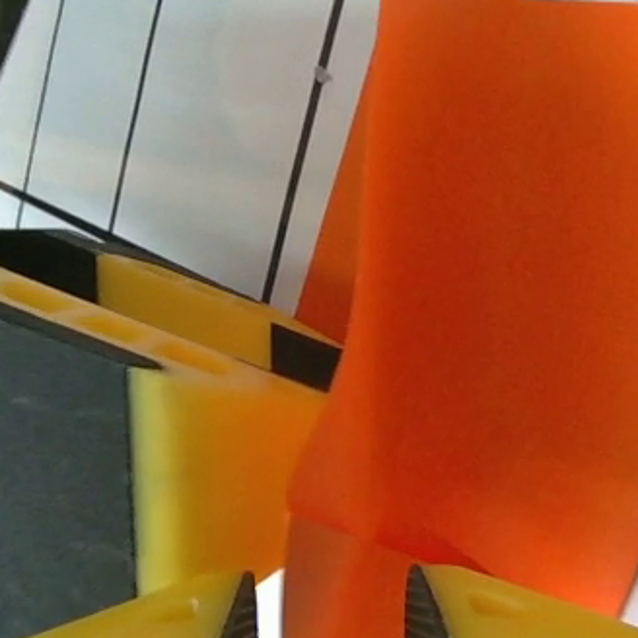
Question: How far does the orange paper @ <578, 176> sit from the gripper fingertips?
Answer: Approximately 0.077 m.

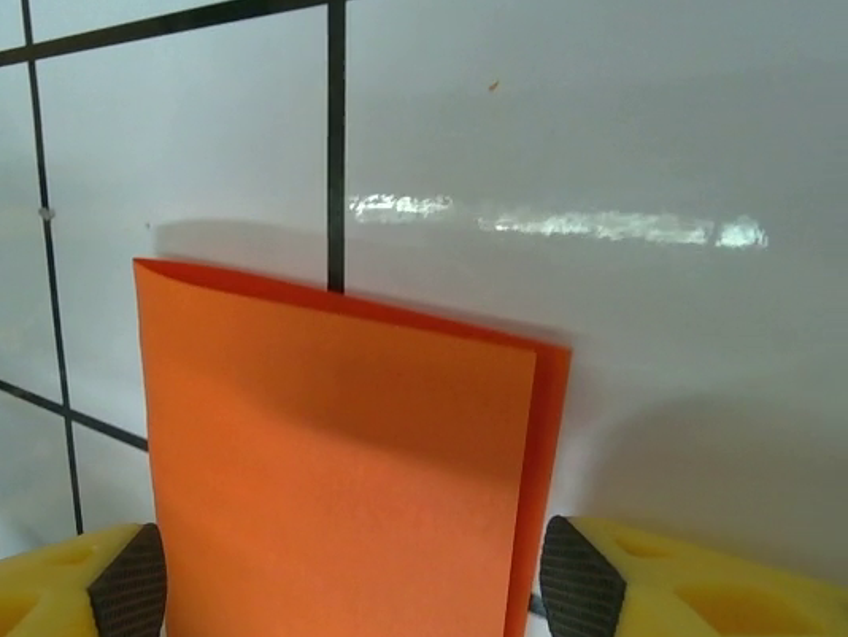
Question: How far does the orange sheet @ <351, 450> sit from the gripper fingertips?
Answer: Approximately 0.024 m.

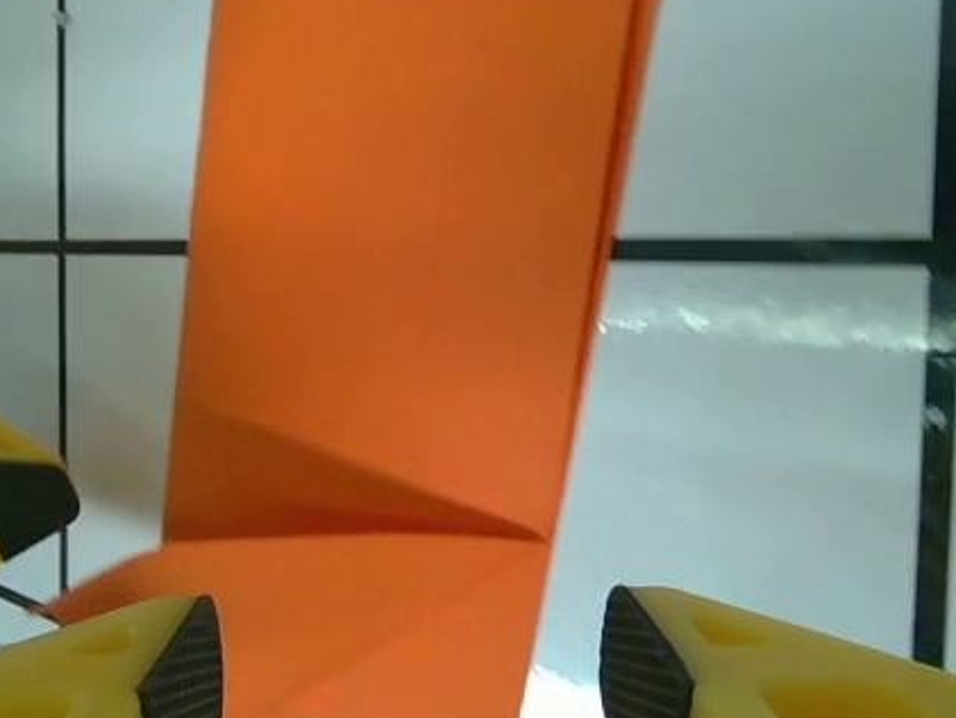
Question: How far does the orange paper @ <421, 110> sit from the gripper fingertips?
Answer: Approximately 0.100 m.

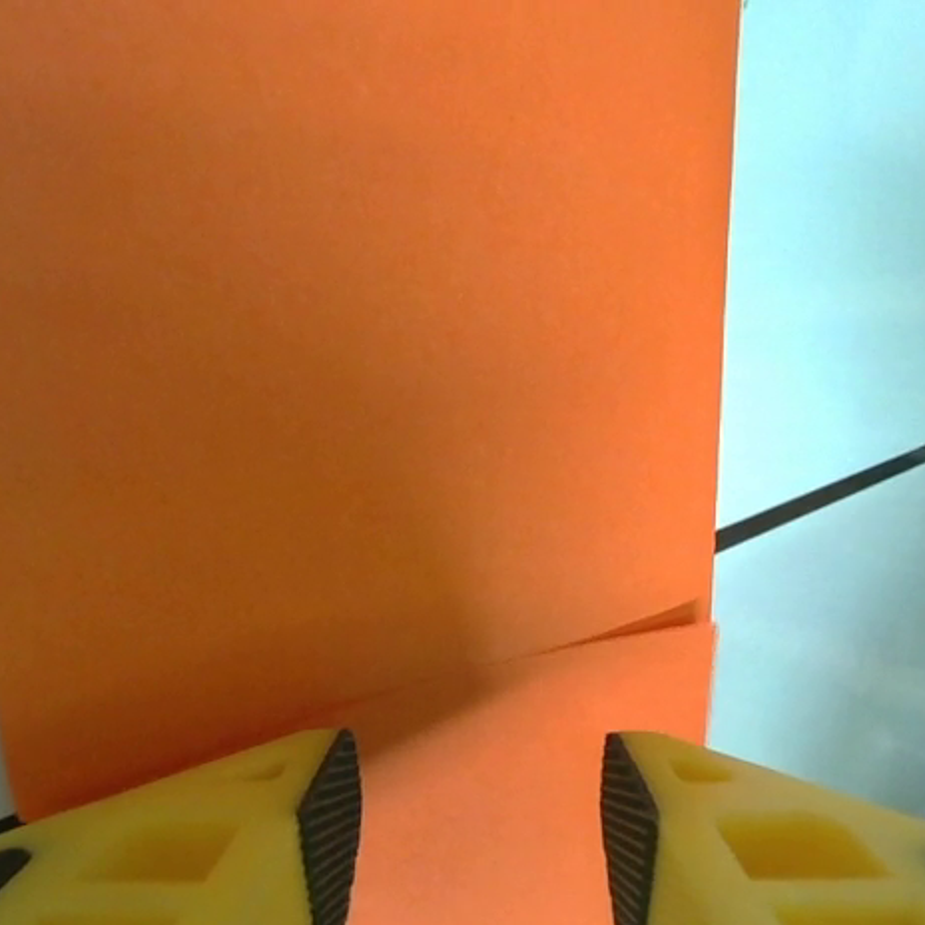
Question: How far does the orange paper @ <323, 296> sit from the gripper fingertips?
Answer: Approximately 0.057 m.

